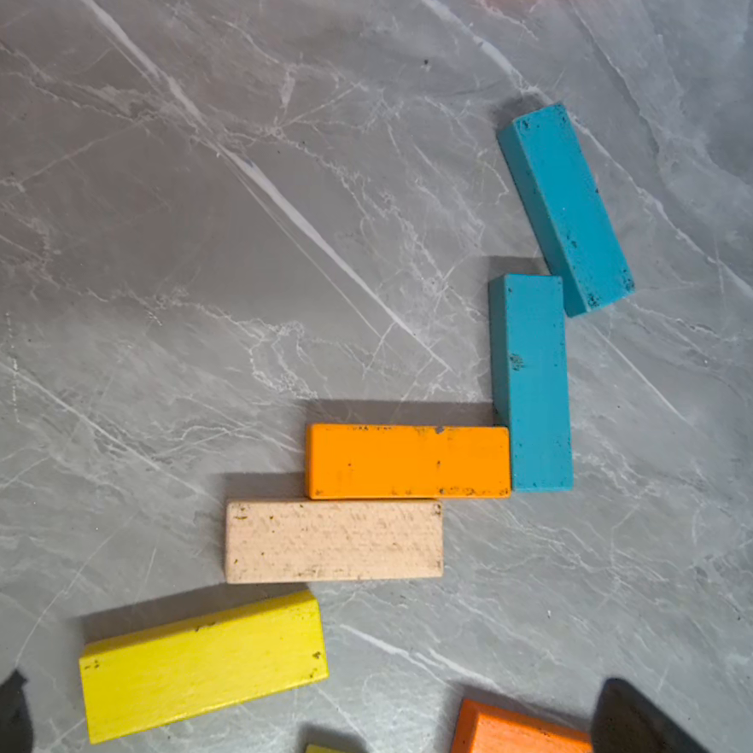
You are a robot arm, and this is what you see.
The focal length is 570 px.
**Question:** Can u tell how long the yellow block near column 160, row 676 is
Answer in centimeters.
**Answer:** 8.7 centimeters

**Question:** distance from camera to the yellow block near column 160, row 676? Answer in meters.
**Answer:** 0.208 meters

